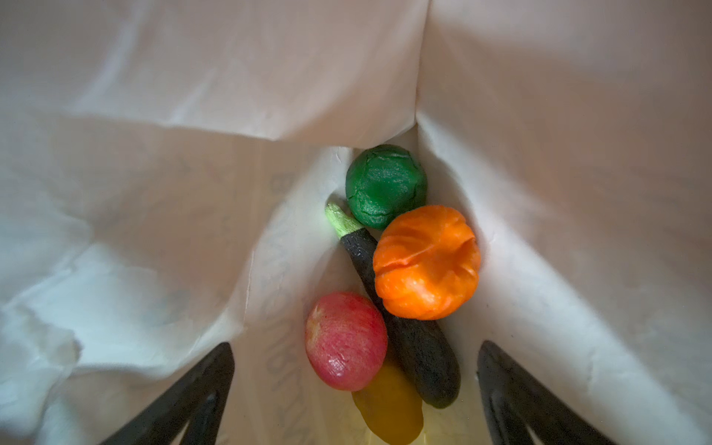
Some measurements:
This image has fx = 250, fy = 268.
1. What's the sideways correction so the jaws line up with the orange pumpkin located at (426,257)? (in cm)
right 4.6 centimetres
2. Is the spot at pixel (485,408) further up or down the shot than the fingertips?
down
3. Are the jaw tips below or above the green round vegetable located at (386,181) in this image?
below
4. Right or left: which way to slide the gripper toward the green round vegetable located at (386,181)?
right
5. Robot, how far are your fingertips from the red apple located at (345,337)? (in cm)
7.9 centimetres
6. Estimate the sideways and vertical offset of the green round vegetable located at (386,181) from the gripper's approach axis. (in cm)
right 2.9 centimetres and up 2.4 centimetres
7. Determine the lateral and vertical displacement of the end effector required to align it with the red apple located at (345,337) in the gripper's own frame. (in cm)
left 0.3 centimetres and down 5.7 centimetres
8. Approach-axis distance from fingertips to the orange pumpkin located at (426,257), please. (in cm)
6.1 centimetres
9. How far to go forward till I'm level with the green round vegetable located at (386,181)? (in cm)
12.0 centimetres
